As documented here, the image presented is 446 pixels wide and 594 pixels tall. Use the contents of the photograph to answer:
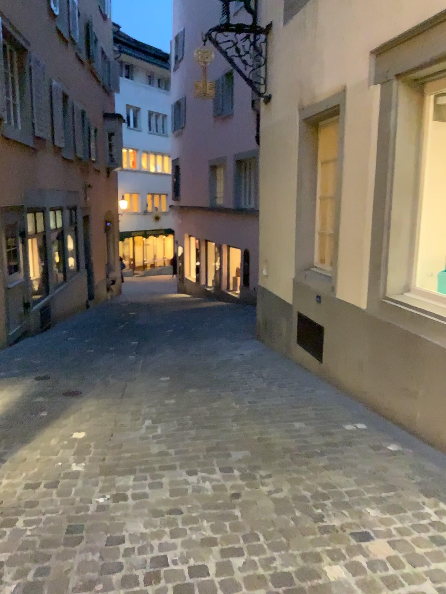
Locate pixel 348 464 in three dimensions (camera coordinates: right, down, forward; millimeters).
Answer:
(776, 1067, 3041)

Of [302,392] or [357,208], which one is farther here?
[302,392]

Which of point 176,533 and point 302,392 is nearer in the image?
point 176,533

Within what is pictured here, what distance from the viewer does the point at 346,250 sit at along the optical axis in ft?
15.0

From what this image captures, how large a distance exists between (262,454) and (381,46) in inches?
122

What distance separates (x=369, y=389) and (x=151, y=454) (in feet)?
6.38

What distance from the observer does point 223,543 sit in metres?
2.25

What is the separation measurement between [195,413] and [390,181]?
2.45 metres

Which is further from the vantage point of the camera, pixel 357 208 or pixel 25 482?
pixel 357 208

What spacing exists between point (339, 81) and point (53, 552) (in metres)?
4.34

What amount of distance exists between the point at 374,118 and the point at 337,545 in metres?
3.13

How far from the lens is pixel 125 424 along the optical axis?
3.83 m

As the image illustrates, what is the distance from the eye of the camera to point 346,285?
15.0 feet

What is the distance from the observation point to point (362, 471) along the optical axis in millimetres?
2938

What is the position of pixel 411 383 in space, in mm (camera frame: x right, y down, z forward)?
(1362, 666, 3568)

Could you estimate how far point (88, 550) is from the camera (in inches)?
87.5

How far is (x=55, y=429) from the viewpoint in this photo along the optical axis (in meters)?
3.69

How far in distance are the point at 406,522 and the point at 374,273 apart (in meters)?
2.17

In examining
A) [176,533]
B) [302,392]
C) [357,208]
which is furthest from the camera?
[302,392]

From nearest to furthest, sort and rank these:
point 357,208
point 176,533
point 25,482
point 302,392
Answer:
point 176,533 → point 25,482 → point 357,208 → point 302,392

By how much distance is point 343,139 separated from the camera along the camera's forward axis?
4.54m

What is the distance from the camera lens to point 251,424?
3.82 metres

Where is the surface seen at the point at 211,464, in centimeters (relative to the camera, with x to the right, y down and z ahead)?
(-7, 109, 310)
